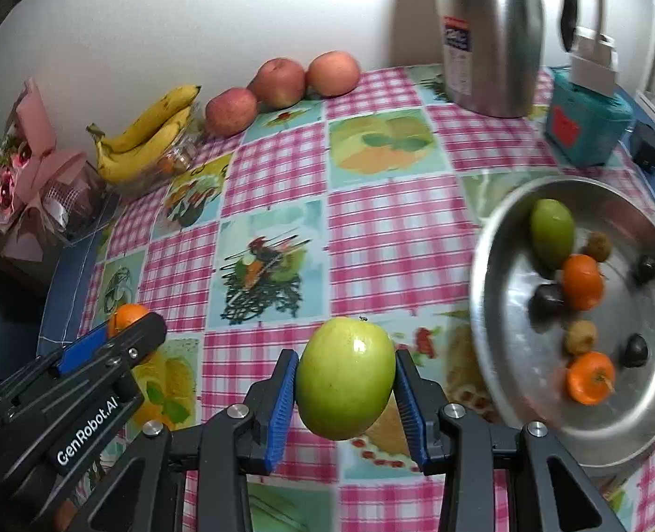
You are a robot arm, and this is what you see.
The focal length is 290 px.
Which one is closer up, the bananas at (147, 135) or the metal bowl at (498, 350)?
metal bowl
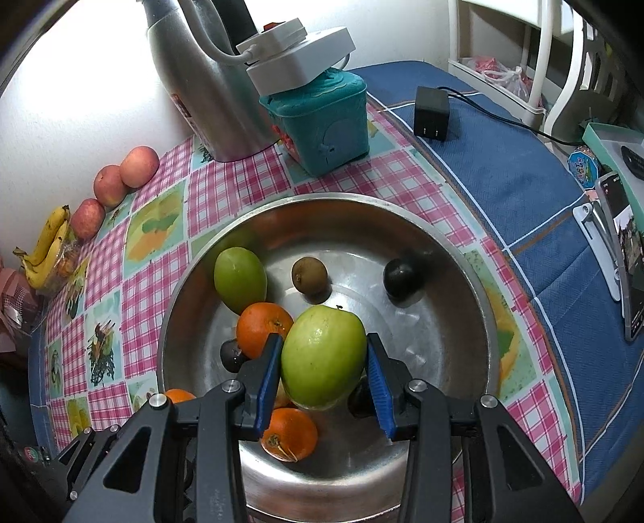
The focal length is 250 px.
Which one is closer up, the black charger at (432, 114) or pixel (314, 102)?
pixel (314, 102)
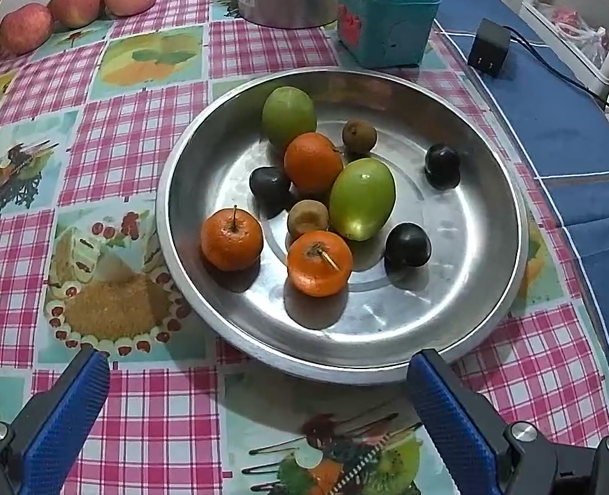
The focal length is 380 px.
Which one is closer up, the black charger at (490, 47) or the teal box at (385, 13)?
teal box
